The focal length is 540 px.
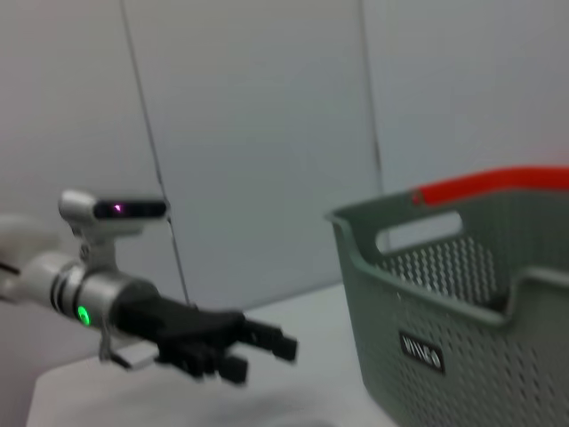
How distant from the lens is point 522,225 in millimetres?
616

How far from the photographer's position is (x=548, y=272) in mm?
277

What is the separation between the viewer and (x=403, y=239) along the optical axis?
957mm

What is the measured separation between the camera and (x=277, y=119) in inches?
34.58

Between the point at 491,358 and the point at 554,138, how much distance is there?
0.356 m

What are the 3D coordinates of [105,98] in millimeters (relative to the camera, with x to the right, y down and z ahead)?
(-272, -174, 799)

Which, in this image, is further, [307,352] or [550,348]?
[307,352]

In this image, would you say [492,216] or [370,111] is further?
[370,111]

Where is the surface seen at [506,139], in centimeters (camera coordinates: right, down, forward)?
(26.5, -9.4, 66.5)

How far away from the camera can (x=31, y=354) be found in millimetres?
807

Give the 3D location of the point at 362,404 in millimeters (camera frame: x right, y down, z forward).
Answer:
(73, 190, 548)

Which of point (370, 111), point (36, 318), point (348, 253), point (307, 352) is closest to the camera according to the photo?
point (348, 253)

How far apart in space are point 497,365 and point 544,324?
0.188 feet

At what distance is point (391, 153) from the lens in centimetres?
90.2

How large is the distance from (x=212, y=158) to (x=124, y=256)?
20.4 centimetres

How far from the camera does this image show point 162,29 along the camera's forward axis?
2.649ft

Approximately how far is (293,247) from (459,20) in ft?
1.412

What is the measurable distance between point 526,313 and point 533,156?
389 mm

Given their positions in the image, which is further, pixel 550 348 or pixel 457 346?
pixel 457 346

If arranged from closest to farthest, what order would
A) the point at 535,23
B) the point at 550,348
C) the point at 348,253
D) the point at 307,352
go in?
1. the point at 550,348
2. the point at 348,253
3. the point at 535,23
4. the point at 307,352

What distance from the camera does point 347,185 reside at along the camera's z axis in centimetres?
93.3

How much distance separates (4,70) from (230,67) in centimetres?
31.8

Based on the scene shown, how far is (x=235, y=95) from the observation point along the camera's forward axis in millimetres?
852
